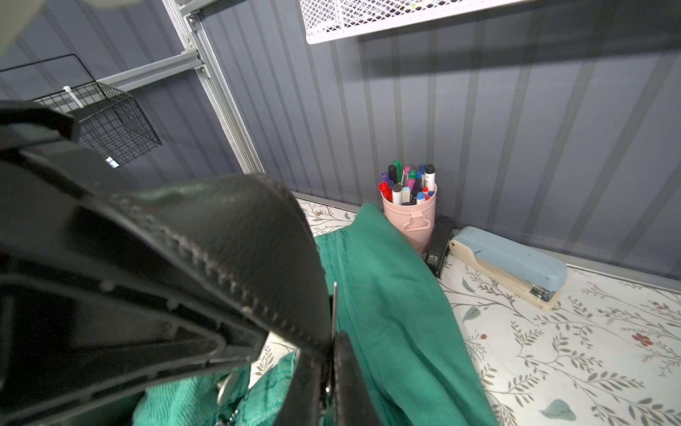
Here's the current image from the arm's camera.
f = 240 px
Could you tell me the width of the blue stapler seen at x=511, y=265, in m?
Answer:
The span of the blue stapler seen at x=511, y=265 from edge to edge is 0.066 m.
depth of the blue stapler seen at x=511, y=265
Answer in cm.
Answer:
Along the camera's viewing axis, the blue stapler seen at x=511, y=265 is 34.5 cm out.
